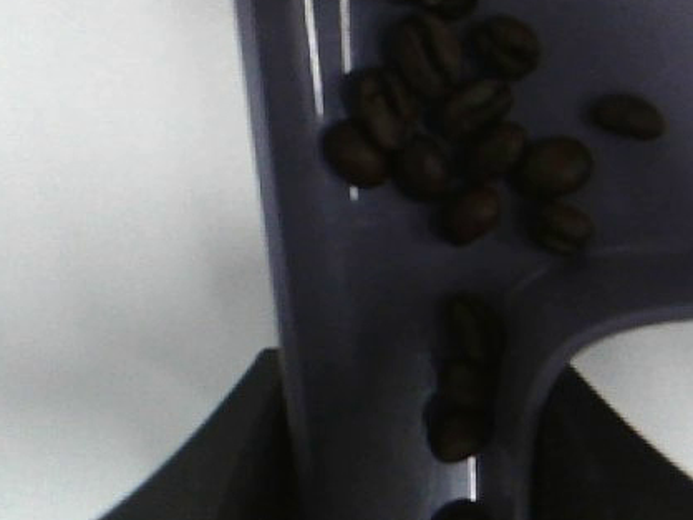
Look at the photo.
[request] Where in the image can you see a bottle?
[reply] I can't spot any bottle.
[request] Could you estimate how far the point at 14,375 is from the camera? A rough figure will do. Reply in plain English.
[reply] Roughly 15 cm from the viewpoint.
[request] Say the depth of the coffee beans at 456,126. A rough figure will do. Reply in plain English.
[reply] 12 cm from the camera.
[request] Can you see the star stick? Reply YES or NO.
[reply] NO.
